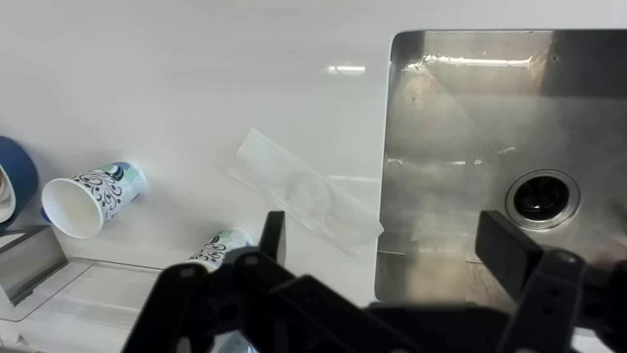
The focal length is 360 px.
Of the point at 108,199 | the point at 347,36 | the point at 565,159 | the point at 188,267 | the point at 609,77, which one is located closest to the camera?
the point at 188,267

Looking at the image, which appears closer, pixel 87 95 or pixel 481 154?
pixel 87 95

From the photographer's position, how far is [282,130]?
1.623 ft

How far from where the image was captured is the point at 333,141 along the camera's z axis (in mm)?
486

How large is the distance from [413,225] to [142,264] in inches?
19.83

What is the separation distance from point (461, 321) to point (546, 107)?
23.32 inches

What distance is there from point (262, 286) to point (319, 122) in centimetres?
39.3

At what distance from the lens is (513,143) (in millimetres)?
597

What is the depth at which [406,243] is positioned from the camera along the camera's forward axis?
0.710 meters

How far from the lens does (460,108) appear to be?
59.0 cm

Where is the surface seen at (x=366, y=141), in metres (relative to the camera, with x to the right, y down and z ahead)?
(0.068, -0.048, 0.477)

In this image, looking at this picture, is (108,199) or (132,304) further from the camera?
(132,304)

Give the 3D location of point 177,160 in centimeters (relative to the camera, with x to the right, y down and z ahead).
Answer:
(-20.9, -2.8, 54.5)

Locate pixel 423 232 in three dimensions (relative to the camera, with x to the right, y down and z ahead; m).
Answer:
(0.211, 0.105, 0.696)

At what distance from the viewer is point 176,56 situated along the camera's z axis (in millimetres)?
483

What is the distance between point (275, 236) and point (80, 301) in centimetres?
59.4

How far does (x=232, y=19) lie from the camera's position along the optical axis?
1.478ft

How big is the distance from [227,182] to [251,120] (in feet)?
0.346

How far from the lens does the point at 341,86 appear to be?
45.6cm

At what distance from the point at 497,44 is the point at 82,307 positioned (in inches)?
29.72

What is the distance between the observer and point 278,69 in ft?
1.521

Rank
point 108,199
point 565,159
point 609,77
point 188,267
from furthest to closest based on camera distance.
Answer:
point 565,159
point 609,77
point 108,199
point 188,267
